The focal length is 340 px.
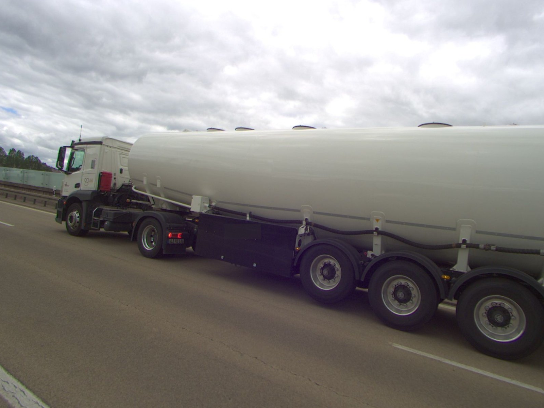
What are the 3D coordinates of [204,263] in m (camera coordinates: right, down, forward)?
(-1.75, 1.49, 8.74)

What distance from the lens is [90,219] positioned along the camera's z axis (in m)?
10.1

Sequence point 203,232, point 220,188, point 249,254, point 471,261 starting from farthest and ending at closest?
point 203,232 > point 220,188 > point 249,254 > point 471,261

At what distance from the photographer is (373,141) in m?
5.86

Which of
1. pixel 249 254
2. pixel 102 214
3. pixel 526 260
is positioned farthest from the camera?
pixel 102 214

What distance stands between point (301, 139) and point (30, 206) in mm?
19293

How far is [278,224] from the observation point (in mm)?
6953

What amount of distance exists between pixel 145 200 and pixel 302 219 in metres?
5.90

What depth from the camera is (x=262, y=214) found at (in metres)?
7.05

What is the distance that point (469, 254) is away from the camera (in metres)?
5.10

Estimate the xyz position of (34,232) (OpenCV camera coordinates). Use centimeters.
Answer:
(-719, 83, 1047)

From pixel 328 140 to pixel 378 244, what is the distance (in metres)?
2.09

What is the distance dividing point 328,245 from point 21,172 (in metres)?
26.4

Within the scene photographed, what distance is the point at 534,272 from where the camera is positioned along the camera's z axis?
183 inches

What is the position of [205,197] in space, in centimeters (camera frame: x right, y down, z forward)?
(-157, -16, 804)

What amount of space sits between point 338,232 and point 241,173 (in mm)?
2419

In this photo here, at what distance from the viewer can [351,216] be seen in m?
5.81

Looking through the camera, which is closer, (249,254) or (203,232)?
(249,254)

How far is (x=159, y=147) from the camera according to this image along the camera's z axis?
9083 mm

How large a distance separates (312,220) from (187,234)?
321cm

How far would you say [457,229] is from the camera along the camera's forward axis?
4938mm

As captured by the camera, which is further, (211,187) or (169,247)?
(169,247)

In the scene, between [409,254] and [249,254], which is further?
[249,254]
